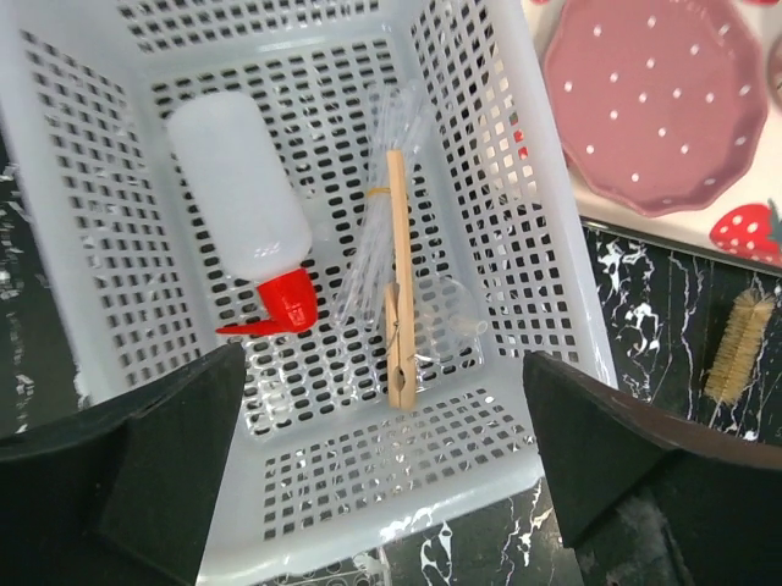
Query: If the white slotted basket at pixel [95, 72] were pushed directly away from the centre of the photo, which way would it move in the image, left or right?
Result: left
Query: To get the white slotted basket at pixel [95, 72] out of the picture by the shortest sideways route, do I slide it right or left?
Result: left
